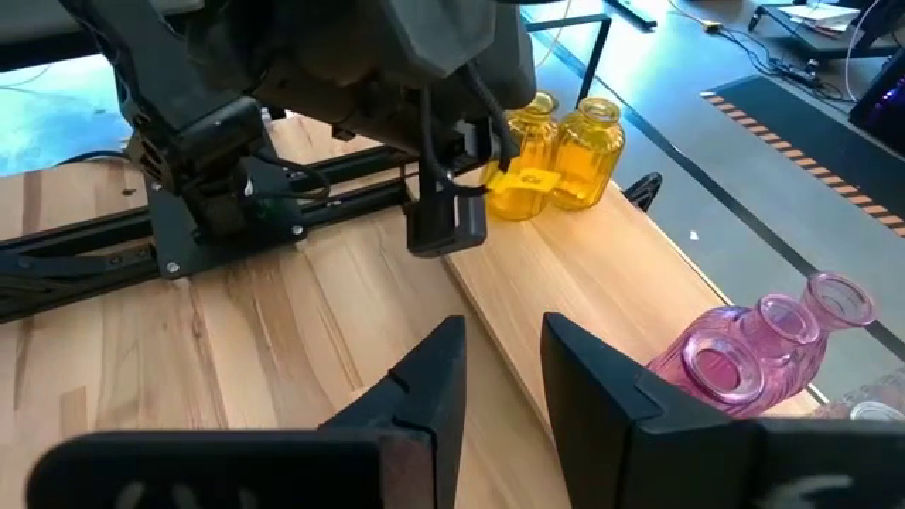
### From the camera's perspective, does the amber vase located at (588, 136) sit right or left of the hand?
right

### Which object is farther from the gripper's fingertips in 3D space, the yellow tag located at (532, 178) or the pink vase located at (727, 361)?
yellow tag

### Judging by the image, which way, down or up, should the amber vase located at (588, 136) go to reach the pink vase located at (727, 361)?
down

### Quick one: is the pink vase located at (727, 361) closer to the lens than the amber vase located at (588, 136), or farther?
closer

